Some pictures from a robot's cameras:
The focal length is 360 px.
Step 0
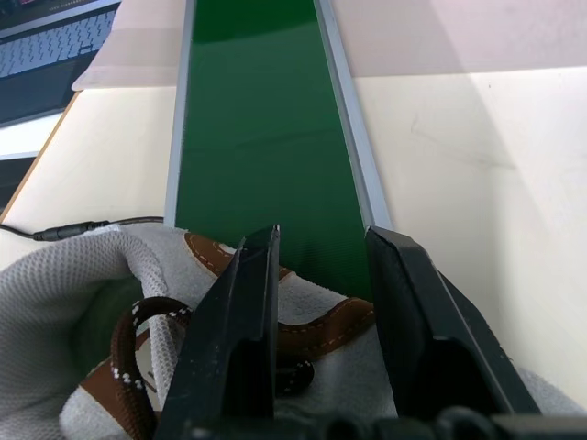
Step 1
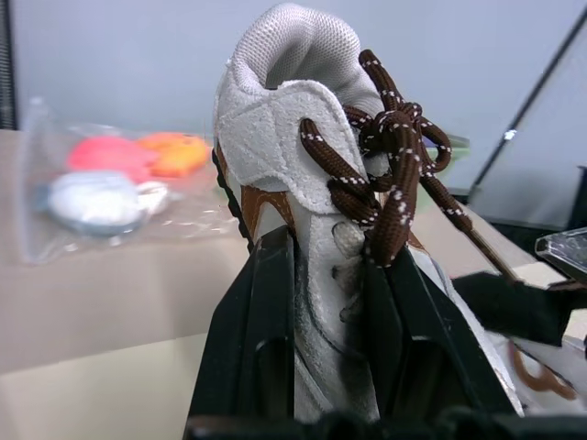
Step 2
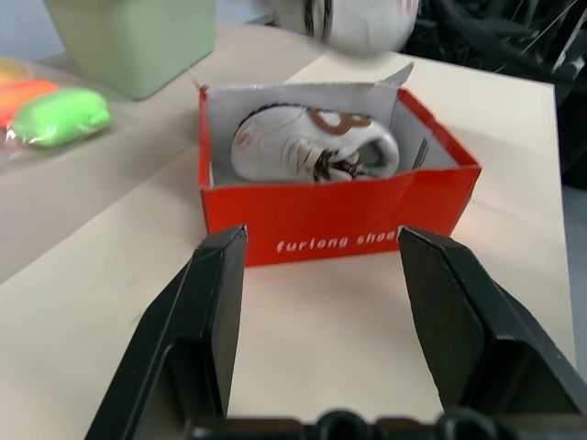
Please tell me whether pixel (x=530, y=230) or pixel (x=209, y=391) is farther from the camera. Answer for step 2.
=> pixel (x=530, y=230)
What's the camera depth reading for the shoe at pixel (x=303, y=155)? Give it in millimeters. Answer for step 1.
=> roughly 83 mm
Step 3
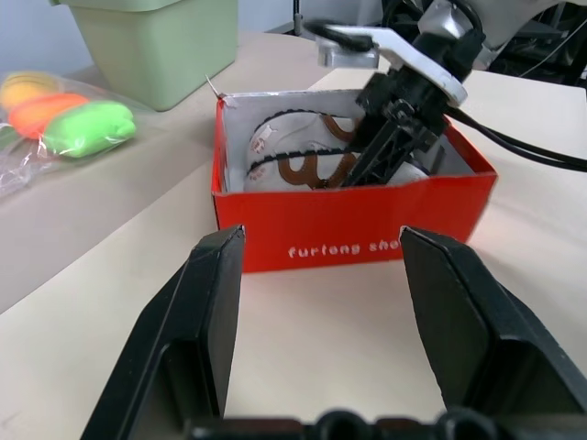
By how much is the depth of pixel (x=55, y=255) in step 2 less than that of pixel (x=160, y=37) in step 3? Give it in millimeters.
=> 153 mm
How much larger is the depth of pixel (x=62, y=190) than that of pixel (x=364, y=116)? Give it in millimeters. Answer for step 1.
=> roughly 258 mm
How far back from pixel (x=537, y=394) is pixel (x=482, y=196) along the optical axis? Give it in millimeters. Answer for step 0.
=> roughly 137 mm
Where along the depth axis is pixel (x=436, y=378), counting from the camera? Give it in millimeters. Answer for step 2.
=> roughly 78 mm
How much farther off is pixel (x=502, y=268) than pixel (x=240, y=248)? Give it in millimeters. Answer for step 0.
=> roughly 98 mm
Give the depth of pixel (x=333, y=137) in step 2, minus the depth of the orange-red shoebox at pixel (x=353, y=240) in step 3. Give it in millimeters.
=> 55 mm
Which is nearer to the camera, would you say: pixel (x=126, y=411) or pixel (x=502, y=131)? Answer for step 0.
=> pixel (x=126, y=411)
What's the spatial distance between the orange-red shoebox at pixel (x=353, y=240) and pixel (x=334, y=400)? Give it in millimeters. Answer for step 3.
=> roughly 105 mm
